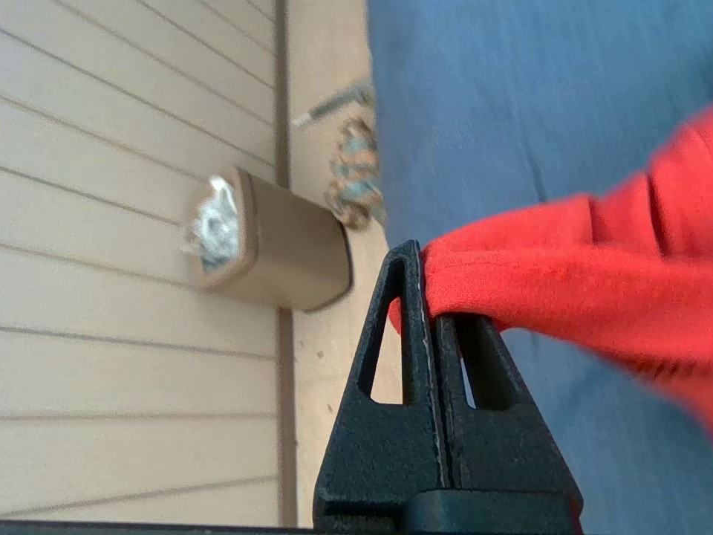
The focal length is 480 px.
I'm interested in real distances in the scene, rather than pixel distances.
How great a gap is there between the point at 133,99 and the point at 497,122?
40.27 inches

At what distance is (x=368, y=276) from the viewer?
1137 millimetres

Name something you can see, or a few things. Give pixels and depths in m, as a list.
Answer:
- small waste bin [268,248]: 0.967 m

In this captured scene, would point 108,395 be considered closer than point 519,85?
No

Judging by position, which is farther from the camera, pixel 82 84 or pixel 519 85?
pixel 82 84

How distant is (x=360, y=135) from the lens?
114.3 centimetres

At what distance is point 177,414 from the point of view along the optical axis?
38.18 inches

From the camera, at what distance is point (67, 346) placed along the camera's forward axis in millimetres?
853

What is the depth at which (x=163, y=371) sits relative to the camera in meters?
0.968

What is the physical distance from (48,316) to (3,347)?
0.080m

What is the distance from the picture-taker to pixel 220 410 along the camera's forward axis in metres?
1.040

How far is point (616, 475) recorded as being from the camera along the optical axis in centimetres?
17.2

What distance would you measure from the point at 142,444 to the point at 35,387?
0.211m

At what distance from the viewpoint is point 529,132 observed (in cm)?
22.4

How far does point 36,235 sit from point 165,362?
0.318m

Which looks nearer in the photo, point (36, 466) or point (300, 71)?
point (36, 466)

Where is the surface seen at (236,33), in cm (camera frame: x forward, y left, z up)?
(132.4, 31.9, 62.5)

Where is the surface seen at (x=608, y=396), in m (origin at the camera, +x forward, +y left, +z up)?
(0.181, -0.097, -0.049)
